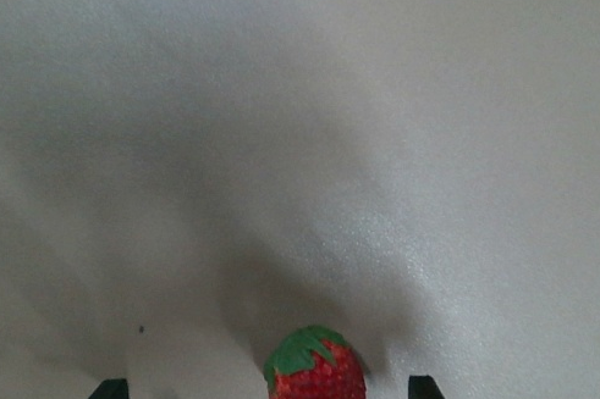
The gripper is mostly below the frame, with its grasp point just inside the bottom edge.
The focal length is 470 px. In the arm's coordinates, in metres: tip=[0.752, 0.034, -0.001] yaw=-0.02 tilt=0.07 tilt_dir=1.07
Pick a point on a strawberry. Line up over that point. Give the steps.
Strawberry: pixel (313, 373)
Going straight down, the gripper lands at: (270, 392)
Gap right in the image: about 0.015 m
Gap up in the image: about 0.014 m
Image right, in the arm's axes = (cos(yaw), sin(yaw)) = (cos(-0.02), sin(-0.02)) = (1.000, -0.020)
Image up, in the arm's axes = (-sin(yaw), cos(yaw)) = (0.020, 1.000)
Move = gap right * image right + gap up * image up = 0.015 * (1.000, -0.020) + 0.014 * (0.020, 1.000) = (0.015, 0.014) m
Target = tip + move = (0.752, 0.034) + (0.015, 0.014) = (0.767, 0.048) m
Length of the move = sqrt(0.015^2 + 0.014^2) = 0.021 m
Lined up to begin with (within 0.02 m)? 0.021 >= 0.02, so no
